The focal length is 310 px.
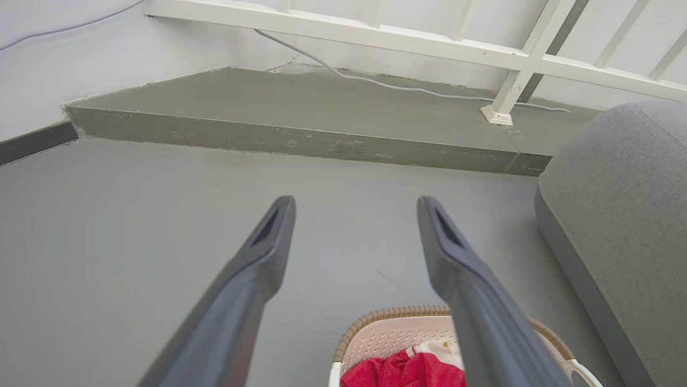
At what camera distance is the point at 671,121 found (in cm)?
41.5

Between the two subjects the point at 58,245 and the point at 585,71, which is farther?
the point at 585,71

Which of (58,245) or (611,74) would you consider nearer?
(58,245)

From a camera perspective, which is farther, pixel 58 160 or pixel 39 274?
pixel 58 160

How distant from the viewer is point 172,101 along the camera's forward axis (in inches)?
25.55

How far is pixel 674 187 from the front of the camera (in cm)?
37.3

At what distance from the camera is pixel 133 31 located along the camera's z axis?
58.8cm

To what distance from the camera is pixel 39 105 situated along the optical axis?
0.546 meters

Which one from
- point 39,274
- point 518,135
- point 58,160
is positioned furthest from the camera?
point 518,135

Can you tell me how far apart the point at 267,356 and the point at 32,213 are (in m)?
0.467

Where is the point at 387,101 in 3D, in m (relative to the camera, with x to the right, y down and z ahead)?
(0.114, -0.239, 0.798)

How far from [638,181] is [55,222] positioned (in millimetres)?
897

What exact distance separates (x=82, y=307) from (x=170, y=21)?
56.0 centimetres

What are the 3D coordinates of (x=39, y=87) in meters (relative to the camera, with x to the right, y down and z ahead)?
(-0.550, -0.191, 0.528)

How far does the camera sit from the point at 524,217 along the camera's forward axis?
0.692 metres

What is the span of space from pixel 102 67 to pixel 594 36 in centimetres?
123.1

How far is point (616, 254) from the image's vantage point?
43.2 cm

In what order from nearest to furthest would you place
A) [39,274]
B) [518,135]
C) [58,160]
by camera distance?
[39,274], [58,160], [518,135]

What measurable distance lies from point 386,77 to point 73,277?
842mm

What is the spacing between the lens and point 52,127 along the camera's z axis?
1.906ft

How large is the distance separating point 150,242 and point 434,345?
0.465 m

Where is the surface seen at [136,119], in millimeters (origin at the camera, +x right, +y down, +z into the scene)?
(-421, -151, 615)

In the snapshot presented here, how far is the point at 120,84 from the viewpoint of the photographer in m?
0.632
